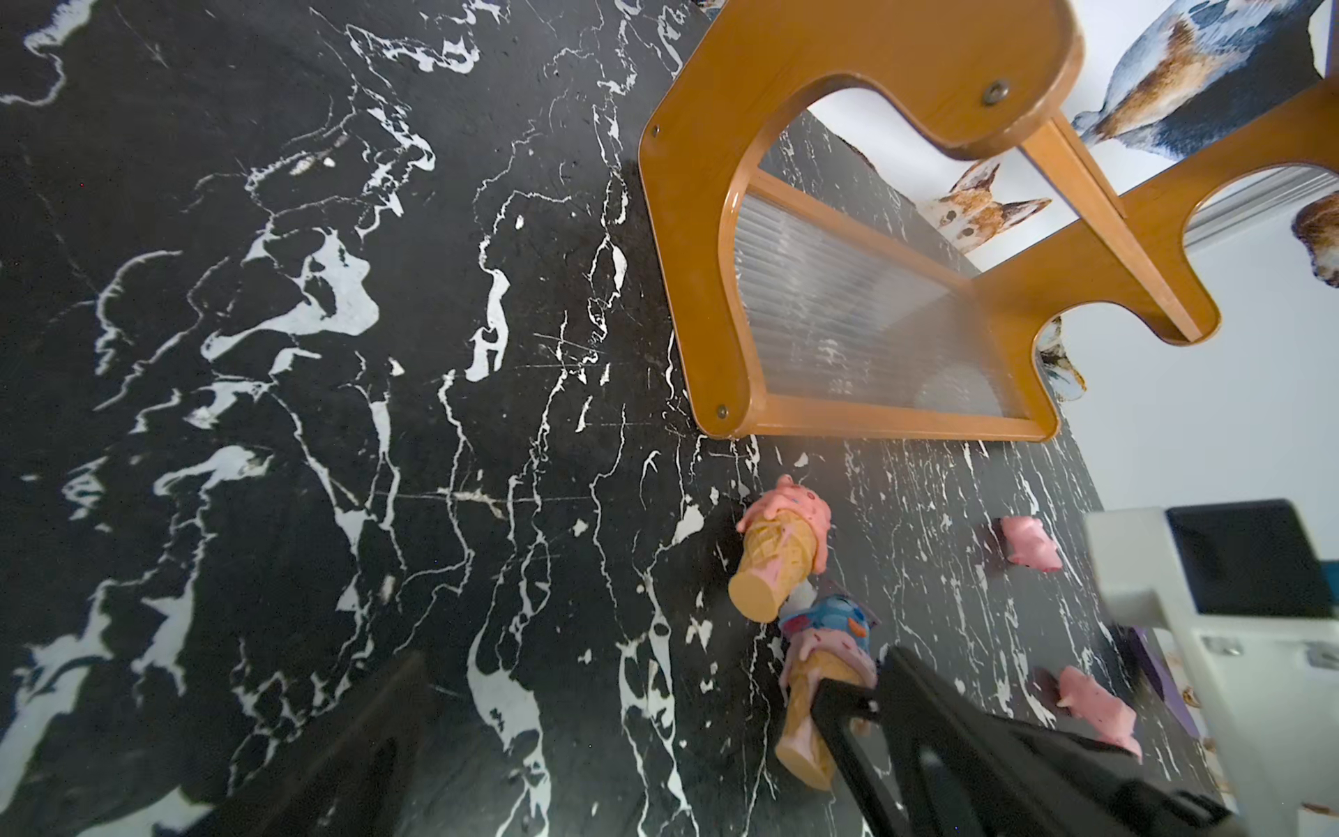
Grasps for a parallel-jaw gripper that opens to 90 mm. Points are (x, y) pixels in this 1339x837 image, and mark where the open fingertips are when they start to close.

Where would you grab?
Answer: [[698, 525], [809, 582]]

